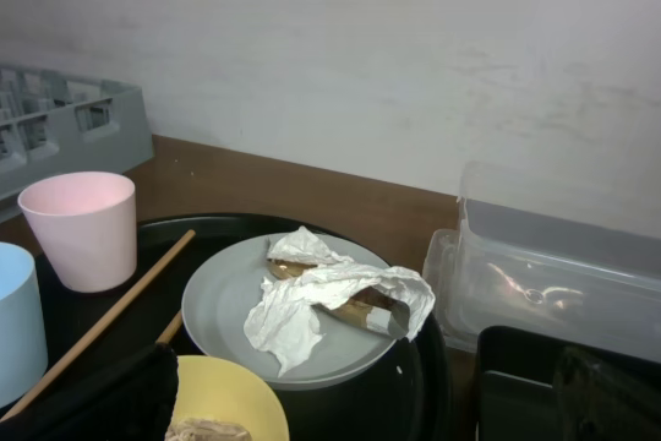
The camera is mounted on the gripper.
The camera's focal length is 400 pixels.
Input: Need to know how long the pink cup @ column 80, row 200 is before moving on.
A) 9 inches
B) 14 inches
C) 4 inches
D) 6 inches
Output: C
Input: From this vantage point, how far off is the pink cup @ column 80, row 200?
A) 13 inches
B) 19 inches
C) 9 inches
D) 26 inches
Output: A
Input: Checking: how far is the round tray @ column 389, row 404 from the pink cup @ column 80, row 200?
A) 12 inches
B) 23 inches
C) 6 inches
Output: A
